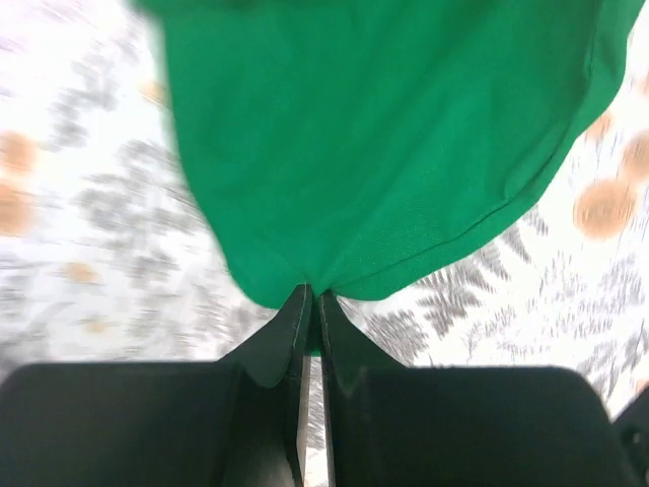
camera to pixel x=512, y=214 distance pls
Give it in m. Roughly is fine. Depth: 0.26 m.
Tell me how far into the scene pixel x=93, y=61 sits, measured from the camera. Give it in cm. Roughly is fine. It's about 25 cm away.
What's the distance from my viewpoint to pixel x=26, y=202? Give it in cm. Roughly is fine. About 27 cm from the camera.
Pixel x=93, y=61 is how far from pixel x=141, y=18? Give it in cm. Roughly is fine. They're about 4 cm apart.
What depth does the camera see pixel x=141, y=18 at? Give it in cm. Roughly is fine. About 24 cm from the camera.
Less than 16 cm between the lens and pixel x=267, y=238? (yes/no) No.
